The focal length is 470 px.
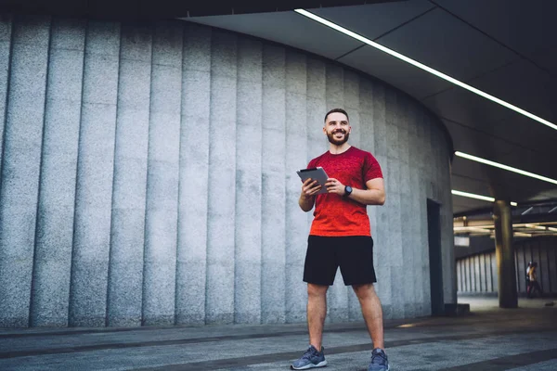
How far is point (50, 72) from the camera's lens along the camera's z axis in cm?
695

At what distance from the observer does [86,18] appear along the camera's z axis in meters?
7.19

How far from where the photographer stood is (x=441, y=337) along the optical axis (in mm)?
5641

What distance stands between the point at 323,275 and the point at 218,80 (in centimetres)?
520

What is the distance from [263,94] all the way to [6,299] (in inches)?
194

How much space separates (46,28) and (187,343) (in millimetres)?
5161

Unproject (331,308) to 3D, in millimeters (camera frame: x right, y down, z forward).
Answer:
(934, 2151, 8273)

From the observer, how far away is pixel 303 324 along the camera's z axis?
25.2ft

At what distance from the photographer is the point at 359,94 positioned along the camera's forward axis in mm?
9398

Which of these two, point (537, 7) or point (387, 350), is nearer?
point (387, 350)

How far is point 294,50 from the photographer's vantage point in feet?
27.9

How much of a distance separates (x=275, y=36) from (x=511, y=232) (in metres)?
15.5

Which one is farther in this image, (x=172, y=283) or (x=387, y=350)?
(x=172, y=283)

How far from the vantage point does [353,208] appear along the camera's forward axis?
135 inches

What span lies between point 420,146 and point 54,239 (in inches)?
310

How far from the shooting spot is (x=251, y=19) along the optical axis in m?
7.34

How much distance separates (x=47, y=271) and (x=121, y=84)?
9.59 ft

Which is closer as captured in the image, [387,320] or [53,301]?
[53,301]

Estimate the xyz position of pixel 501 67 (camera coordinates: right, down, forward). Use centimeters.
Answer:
(405, -215, 858)

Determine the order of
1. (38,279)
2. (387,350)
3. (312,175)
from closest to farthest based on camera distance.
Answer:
(312,175), (387,350), (38,279)

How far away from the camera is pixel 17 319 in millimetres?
6281

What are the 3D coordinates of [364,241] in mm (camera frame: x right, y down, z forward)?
(610, 399, 3363)

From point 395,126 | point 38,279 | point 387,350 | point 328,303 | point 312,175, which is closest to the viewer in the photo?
point 312,175
